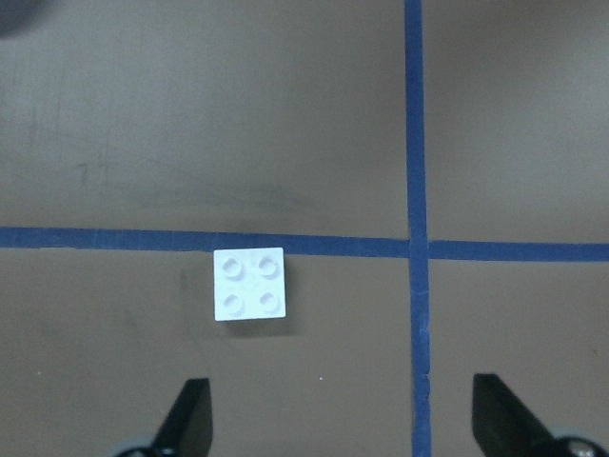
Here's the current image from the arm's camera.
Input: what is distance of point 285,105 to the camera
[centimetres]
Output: 23.4 cm
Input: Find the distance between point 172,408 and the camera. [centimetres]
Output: 12.6 cm
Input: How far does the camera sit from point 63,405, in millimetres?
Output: 203 mm
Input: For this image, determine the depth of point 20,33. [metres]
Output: 0.225 m
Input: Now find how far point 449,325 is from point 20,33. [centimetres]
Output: 26.5 cm
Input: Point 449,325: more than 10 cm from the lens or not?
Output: yes
